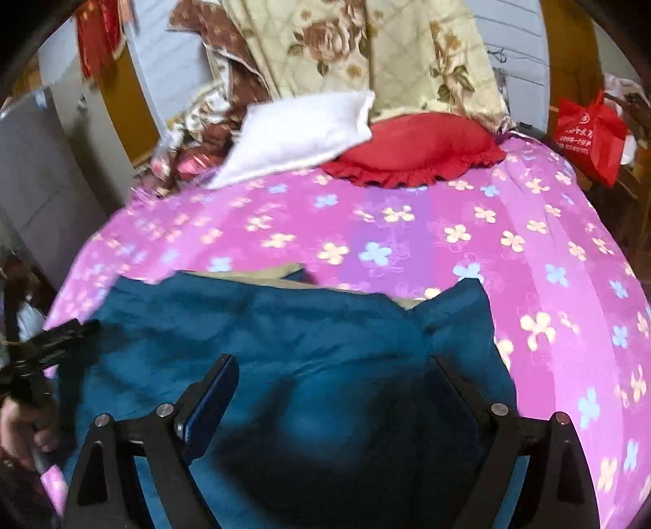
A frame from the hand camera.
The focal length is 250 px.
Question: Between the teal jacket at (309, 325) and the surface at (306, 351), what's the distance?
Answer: 20 millimetres

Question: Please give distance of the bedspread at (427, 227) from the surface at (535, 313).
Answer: 180 millimetres

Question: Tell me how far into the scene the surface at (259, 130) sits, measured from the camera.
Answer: 578 millimetres

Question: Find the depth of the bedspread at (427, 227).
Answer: 315 millimetres

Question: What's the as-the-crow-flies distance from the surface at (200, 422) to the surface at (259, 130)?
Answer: 712 millimetres

